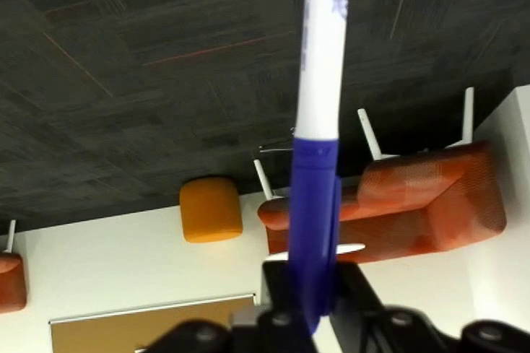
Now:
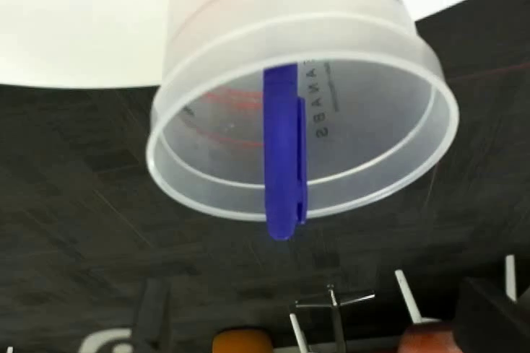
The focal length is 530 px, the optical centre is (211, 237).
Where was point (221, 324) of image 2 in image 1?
[186, 174]
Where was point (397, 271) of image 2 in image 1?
[360, 109]
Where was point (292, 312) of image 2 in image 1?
[256, 158]
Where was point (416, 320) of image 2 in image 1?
[376, 157]
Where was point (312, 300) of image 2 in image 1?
[276, 145]
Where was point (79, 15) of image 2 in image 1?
out of view
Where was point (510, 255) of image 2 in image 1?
[470, 87]
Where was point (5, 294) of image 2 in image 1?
out of view
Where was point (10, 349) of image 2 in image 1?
out of view
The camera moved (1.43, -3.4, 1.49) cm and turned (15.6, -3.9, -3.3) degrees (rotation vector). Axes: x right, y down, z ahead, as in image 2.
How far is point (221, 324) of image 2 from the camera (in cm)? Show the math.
Match in image 1: (186, 174)
Lens distortion: small
With the camera's turn undone = (186, 174) rotated by (-15.6, 3.9, 3.3) degrees = (222, 319)
Parallax in y = 319 - 324 = -5 px, too small to triangulate
Depth ≈ 408.1 cm
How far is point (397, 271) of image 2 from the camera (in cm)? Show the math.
Match in image 1: (360, 109)
Lens distortion: small
With the camera's turn undone = (360, 109) rotated by (-15.6, 3.9, 3.3) degrees = (399, 264)
Parallax in y = 264 - 271 = -7 px, too small to triangulate
Depth ≈ 312.7 cm
